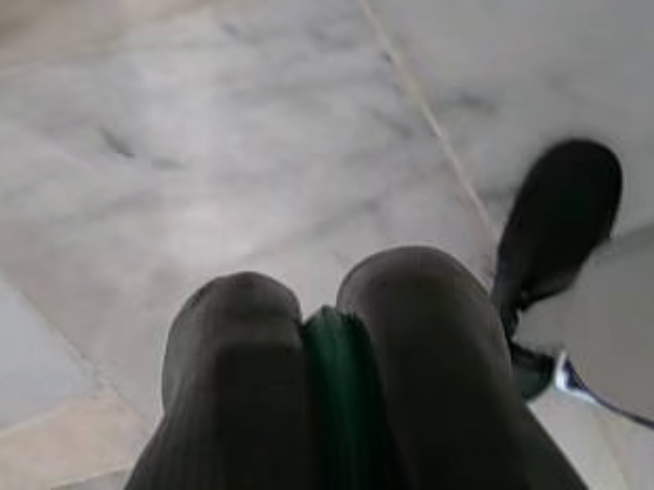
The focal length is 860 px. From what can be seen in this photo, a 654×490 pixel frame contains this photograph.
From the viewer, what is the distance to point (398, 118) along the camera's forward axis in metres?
0.62

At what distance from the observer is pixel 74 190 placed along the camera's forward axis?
626 mm

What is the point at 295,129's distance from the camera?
0.62 metres

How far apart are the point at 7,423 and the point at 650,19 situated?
56.0cm

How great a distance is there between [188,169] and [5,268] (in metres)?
0.16

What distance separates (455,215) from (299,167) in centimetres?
11.8

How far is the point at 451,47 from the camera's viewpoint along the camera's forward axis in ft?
2.01

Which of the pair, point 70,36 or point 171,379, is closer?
point 171,379

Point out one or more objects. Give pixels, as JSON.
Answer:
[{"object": "thin green hanger", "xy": [341, 467]}]

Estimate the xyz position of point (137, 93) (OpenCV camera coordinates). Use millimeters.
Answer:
(-139, -111, 619)

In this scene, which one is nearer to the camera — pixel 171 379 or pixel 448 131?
pixel 171 379

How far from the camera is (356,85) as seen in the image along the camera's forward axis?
61.7cm

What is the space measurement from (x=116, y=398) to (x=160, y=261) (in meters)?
0.11

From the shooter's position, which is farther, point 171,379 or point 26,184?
point 26,184

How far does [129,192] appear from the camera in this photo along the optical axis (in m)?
0.63

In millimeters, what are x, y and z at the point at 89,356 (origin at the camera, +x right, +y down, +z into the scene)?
(-182, 86, 639)

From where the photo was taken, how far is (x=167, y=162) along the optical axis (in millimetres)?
624

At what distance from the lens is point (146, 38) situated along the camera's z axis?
614mm
